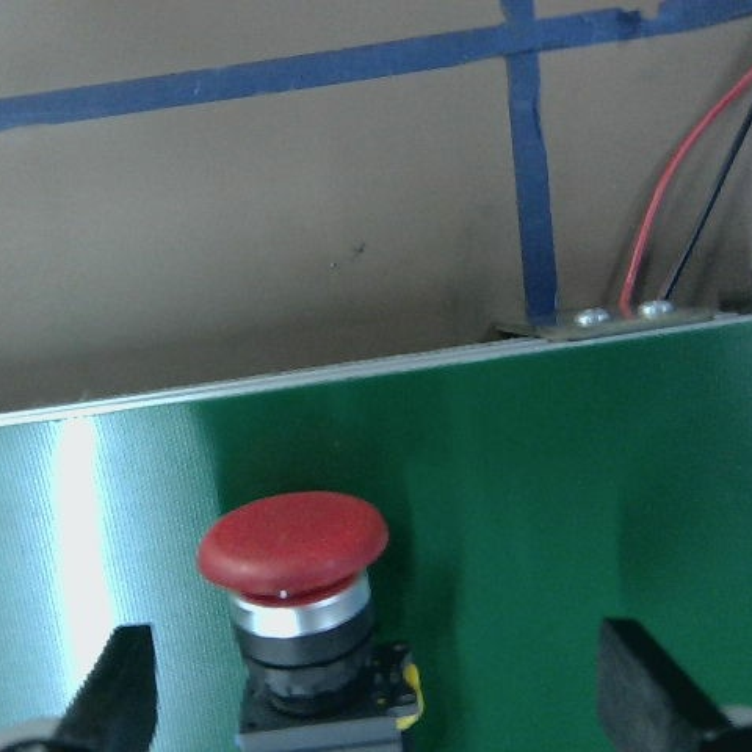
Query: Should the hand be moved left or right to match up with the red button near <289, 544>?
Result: left
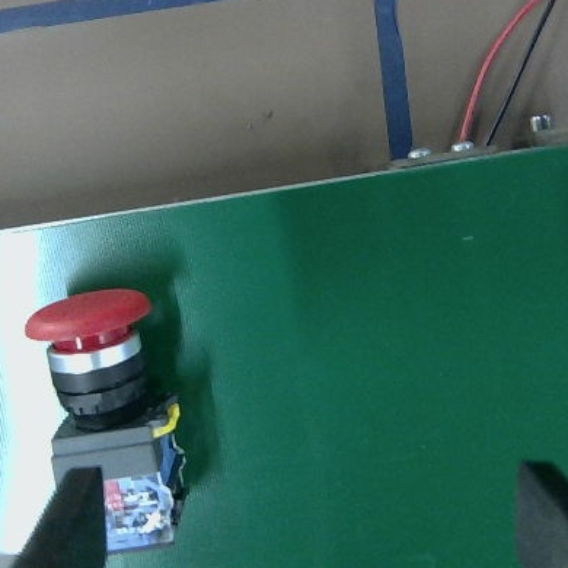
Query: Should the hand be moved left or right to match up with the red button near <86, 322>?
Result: left
